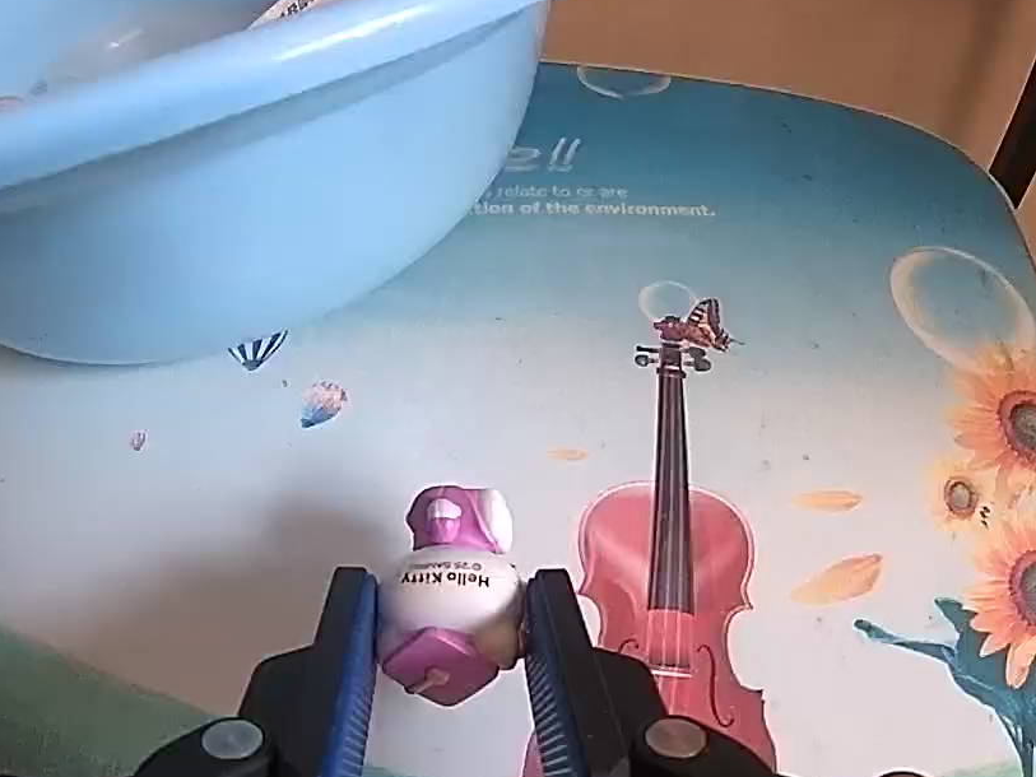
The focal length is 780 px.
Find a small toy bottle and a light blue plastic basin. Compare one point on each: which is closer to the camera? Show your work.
Small toy bottle: pixel (447, 636), depth ≈ 10.3 cm
Light blue plastic basin: pixel (214, 192), depth ≈ 12.6 cm
Compare the depths: 10.3 < 12.6
Closer to the camera: small toy bottle
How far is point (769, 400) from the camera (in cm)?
17.0
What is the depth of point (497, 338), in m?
0.186
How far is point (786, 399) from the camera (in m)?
0.171
